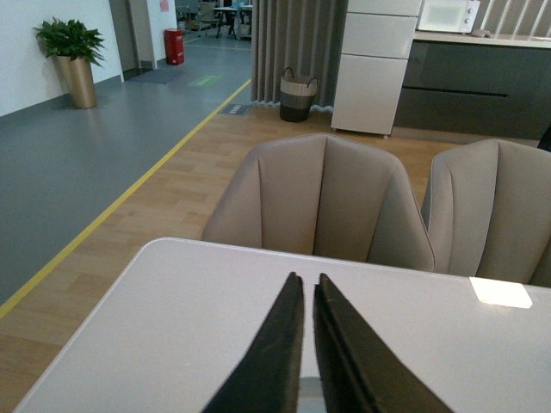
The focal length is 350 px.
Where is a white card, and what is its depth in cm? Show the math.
Pixel: (499, 293)
Edge pixels: (474, 289), (529, 297)
Apparent span = sqrt((529 - 474)**2 + (297 - 289)**2) = 56 px
Actual span ~ 9.8 cm
Depth = focal length * actual span / apparent span = 350 * 9.8 / 56 = 61.3 cm
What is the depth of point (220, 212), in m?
0.734
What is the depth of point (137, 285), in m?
0.608
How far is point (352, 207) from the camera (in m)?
0.762
